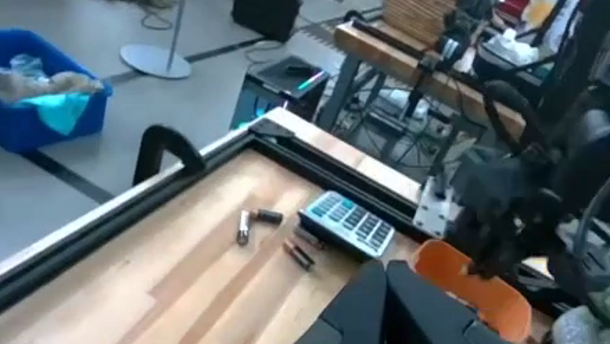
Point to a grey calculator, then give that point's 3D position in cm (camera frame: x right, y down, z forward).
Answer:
(347, 224), at (5.9, 7.1, 60.9)

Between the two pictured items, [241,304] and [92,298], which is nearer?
[92,298]

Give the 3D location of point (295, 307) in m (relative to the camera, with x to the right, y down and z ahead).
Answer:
(-0.009, 0.149, 0.487)

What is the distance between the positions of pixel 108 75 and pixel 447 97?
1.886 metres

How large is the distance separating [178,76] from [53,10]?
921mm

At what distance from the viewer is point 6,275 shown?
390mm

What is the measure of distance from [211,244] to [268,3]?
3.714m

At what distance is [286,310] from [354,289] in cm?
41.4

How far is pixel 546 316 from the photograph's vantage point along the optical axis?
62.0 cm

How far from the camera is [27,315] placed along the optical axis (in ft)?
1.262

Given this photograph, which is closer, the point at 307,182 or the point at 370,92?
the point at 307,182

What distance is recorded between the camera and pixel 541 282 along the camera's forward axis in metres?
0.633

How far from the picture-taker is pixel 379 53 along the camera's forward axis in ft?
5.324

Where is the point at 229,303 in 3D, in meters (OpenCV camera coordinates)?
(-0.077, 0.135, 0.463)

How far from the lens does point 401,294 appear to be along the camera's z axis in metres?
0.083

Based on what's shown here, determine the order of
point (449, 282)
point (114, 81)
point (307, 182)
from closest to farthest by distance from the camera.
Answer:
point (449, 282) → point (307, 182) → point (114, 81)

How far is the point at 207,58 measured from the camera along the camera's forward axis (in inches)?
128.58

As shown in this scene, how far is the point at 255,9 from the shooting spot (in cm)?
396.6
